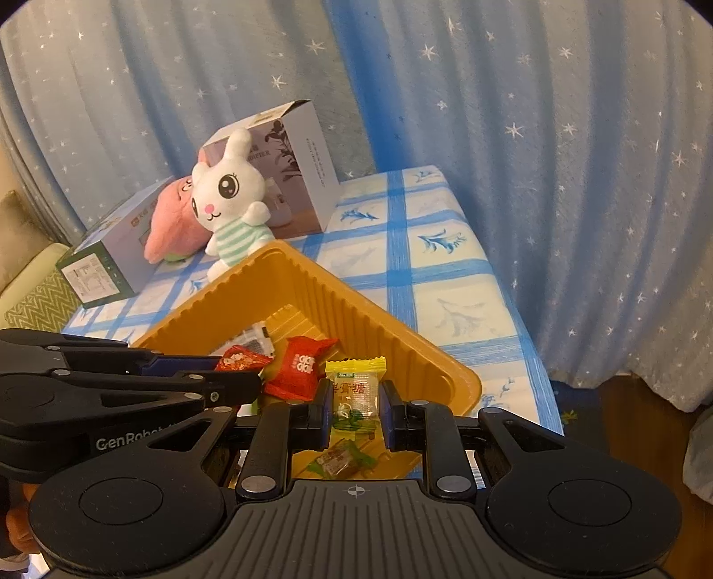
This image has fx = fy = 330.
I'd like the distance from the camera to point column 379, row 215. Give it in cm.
47.1 centimetres
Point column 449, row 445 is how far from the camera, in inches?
2.8 inches
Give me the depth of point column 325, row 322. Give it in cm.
30.4 centimetres
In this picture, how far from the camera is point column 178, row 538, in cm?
3.9 centimetres
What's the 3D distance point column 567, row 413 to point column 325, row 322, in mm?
924 millimetres
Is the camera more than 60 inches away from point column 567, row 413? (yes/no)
no
